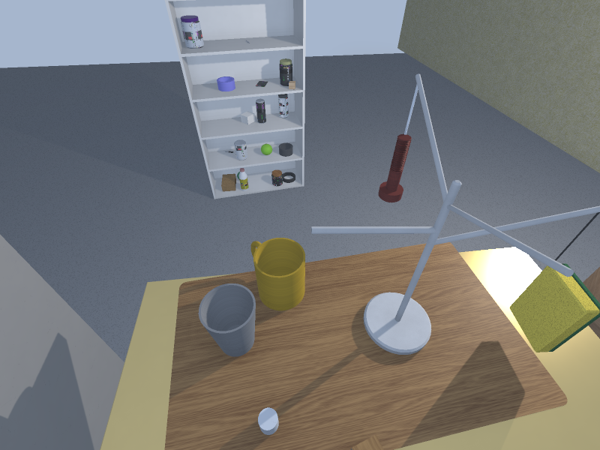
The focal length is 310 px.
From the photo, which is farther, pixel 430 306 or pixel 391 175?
pixel 430 306

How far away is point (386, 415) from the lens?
41.3 cm

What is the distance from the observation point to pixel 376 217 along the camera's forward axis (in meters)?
1.95

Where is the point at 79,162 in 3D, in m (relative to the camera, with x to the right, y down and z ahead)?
(-1.711, -0.487, 2.401)

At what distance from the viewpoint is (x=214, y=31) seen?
5.314 ft

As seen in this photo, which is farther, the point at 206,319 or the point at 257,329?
the point at 257,329

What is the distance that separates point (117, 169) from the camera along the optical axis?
2.33 m

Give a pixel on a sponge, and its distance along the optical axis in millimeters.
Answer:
[554,309], 405 millimeters

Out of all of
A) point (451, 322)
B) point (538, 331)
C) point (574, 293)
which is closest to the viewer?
point (574, 293)

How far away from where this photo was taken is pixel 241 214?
1.97 m

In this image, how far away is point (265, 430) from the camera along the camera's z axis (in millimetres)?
384

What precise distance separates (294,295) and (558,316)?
360 millimetres

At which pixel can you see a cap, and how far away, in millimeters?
[268,421], 388 millimeters

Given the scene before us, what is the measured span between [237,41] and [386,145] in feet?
4.77

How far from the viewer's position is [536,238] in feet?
5.97

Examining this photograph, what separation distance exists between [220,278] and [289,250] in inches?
5.75

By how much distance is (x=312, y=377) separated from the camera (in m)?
0.45

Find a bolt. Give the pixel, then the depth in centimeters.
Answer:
(392, 185), 48.9 centimeters

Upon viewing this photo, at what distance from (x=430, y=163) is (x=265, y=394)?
7.681 ft

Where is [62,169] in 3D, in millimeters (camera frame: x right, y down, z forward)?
(-1794, -422, 2335)

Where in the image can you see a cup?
(228,316)
